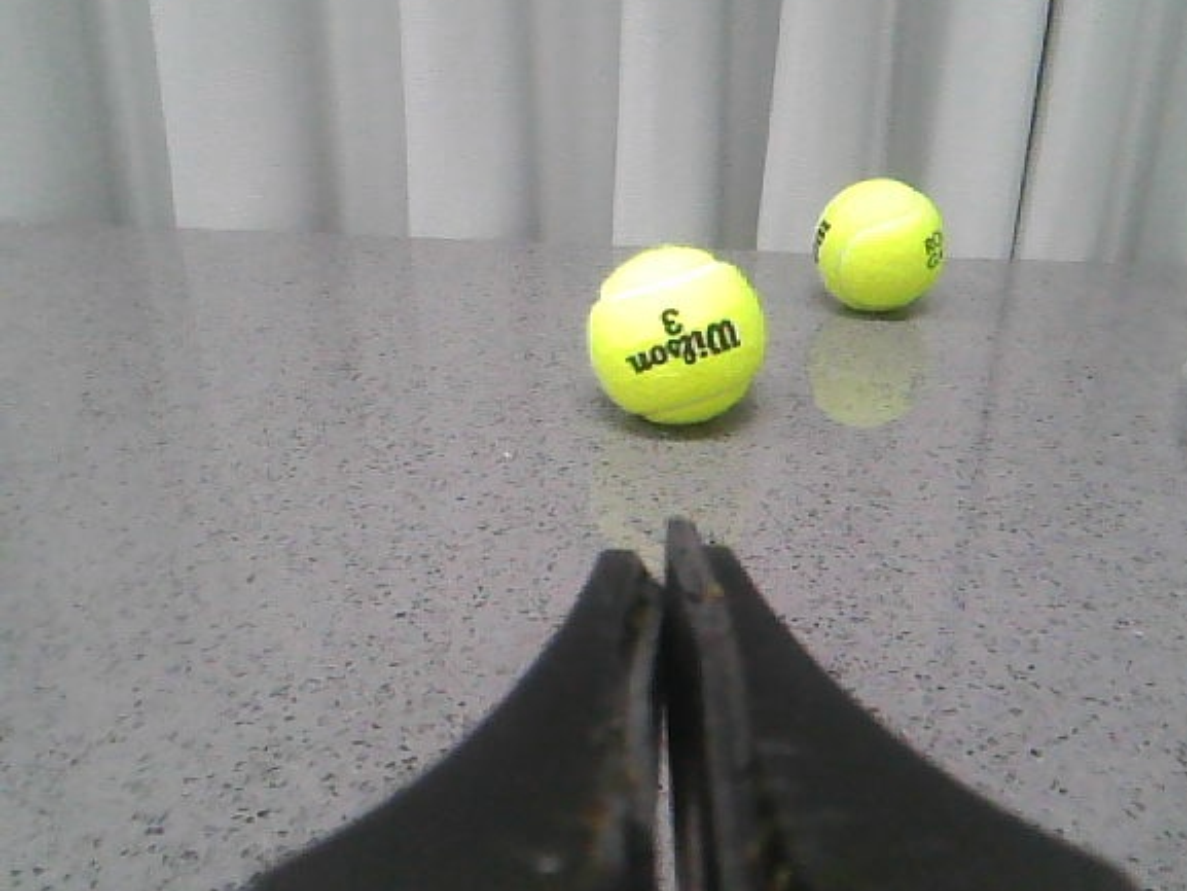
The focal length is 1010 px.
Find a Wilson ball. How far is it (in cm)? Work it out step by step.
Pixel: (679, 332)
Opposite edges: (589, 335), (766, 335)
Size in pixels = 766 - 589 = 177 px
Actual size: about 6.5 cm
Depth = focal length * actual size / size in pixels = 1010 * 6.5 / 177 = 37.1 cm
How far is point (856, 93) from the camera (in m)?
0.61
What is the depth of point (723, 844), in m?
0.08
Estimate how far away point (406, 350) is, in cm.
46.5
